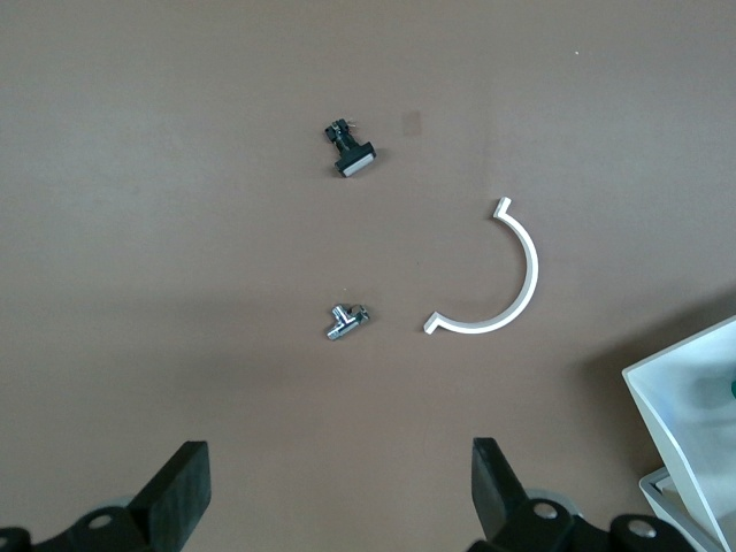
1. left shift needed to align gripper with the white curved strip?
no
